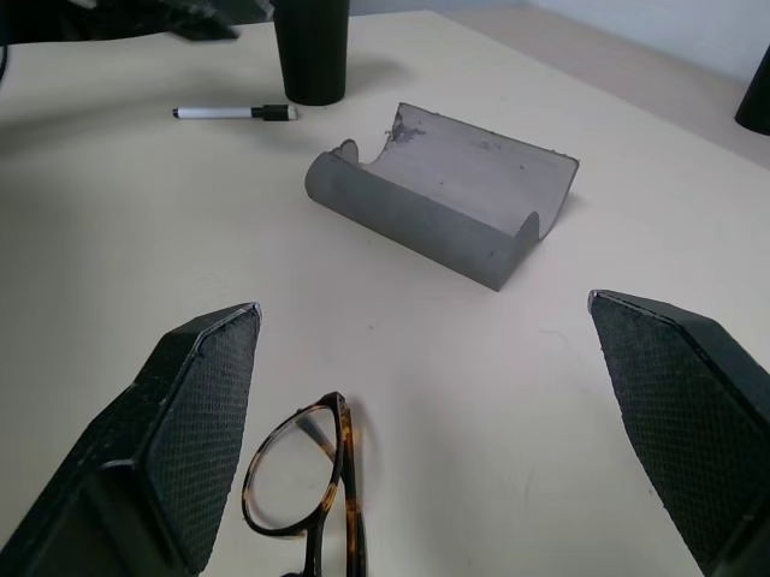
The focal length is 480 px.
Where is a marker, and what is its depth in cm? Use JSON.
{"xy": [273, 111], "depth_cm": 43.3}
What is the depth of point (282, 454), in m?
0.195
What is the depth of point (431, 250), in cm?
29.4
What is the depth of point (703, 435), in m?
0.067
